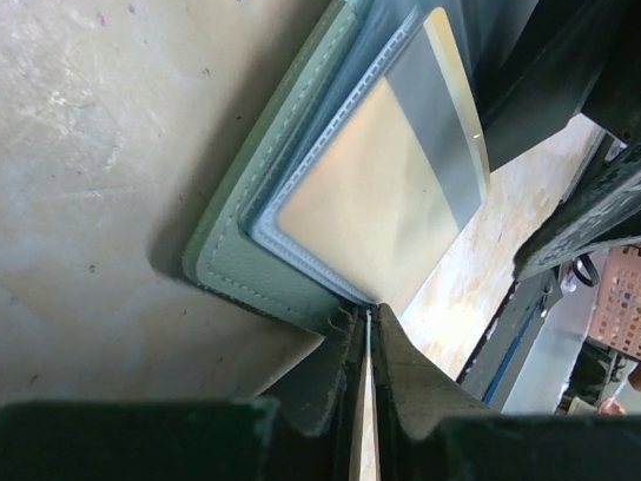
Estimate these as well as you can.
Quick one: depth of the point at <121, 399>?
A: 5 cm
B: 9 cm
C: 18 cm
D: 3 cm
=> B
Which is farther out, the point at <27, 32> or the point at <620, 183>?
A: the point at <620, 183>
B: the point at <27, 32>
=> A
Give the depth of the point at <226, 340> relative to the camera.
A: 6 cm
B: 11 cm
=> B
